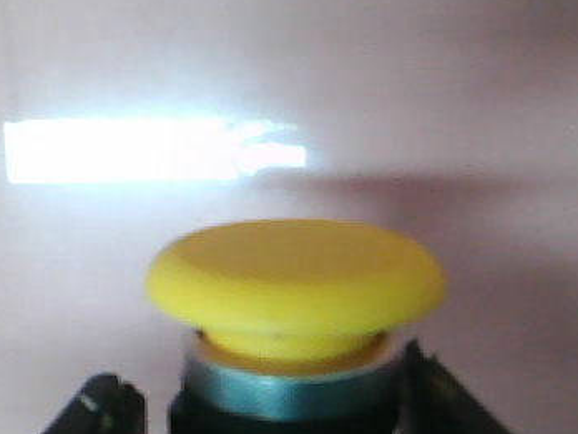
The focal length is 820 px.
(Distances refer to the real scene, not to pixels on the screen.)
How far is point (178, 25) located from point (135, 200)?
37mm

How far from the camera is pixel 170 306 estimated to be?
0.099 m

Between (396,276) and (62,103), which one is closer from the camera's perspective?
(396,276)

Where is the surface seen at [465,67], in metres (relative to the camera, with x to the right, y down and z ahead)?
(0.035, -0.030, 0.164)

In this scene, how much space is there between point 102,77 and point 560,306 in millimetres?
105

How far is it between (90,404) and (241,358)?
0.064ft

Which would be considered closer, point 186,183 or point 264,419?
point 264,419

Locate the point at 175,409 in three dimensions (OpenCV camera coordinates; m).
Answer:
(-0.014, 0.024, 0.101)

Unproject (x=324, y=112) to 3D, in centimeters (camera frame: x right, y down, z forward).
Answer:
(0.7, -2.1, 16.7)

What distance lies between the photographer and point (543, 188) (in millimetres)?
167

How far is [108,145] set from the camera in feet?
0.560

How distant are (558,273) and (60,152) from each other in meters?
0.106

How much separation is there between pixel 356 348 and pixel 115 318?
0.091 m

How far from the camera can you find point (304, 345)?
9.5 cm

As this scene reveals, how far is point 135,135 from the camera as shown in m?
0.170

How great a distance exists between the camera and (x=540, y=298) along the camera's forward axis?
0.558 feet

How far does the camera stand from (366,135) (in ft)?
0.549

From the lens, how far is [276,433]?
0.093 m

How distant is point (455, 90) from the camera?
0.165 meters

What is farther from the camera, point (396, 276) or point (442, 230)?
point (442, 230)

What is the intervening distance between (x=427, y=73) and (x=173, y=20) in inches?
2.06
